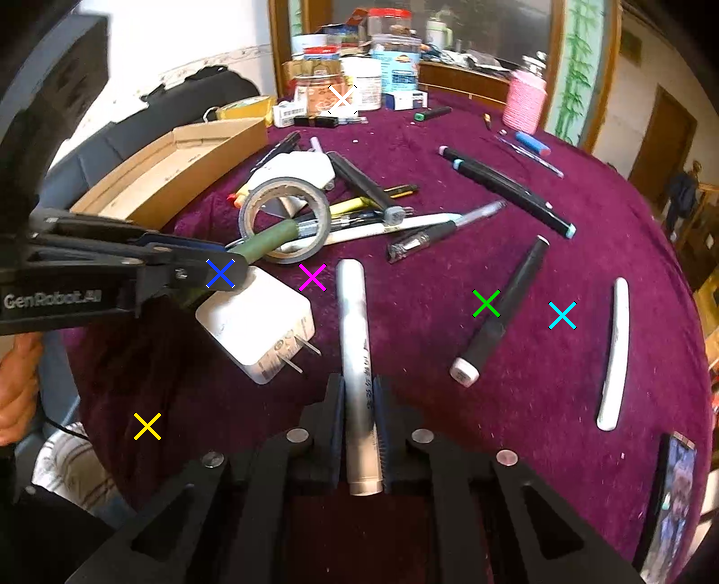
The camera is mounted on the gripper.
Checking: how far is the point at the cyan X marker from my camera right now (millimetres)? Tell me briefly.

152 millimetres, roughly.

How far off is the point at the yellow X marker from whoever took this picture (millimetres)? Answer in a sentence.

The point at the yellow X marker sits about 109 millimetres away.

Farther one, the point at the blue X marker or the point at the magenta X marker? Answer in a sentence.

The point at the magenta X marker is deeper.

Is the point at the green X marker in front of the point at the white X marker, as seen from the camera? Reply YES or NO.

YES

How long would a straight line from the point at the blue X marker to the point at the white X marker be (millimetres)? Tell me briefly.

Approximately 420 millimetres.

